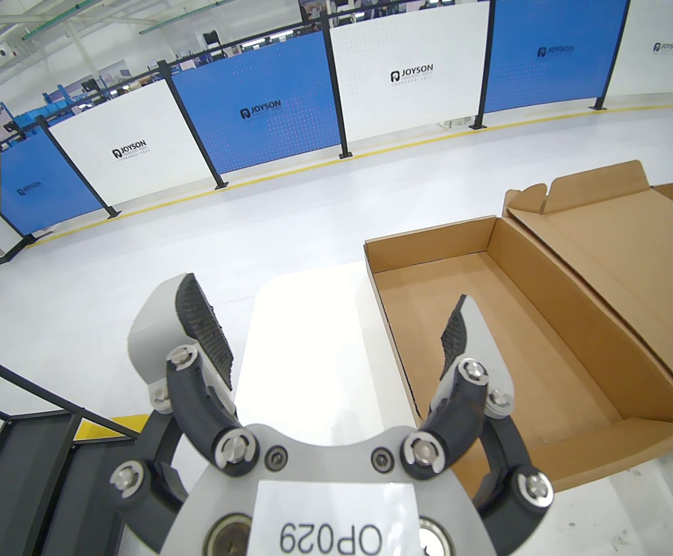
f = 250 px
(1) Q: distance between the white table near 304,326 and the spot at 183,26? I need it in metres.
Solution: 4.60m
(2) how far away is the spot at 264,442 from the camera in this shot
I need it in metres.
Solution: 0.06m
(3) Give the depth of the spot at 188,270 relative to the camera. I need it in metres.
Solution: 1.68m
